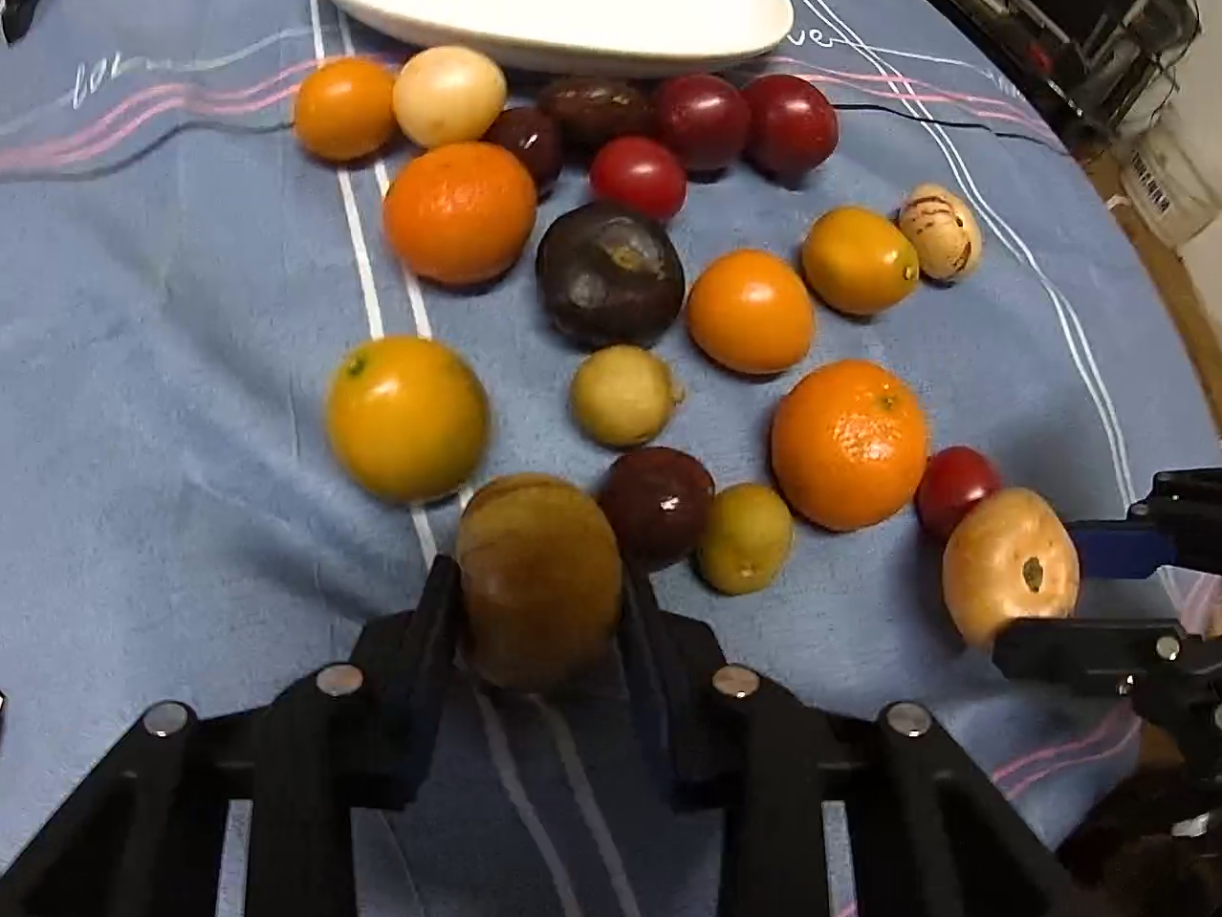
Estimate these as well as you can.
(1) If a box is put right beside the tan speckled round fruit near 1011,565 on its left-hand side in the picture, is it horizontally closer to the brownish-yellow round fruit near 540,579 than the tan speckled round fruit near 1011,565 is? Answer in JSON.
Solution: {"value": "yes"}
(2) If a tool sweeps the brownish-yellow round fruit near 540,579 rightward in the camera image, does the brownish-yellow round fruit near 540,579 get closer to the tan speckled round fruit near 1011,565? Answer in JSON.
Solution: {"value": "yes"}
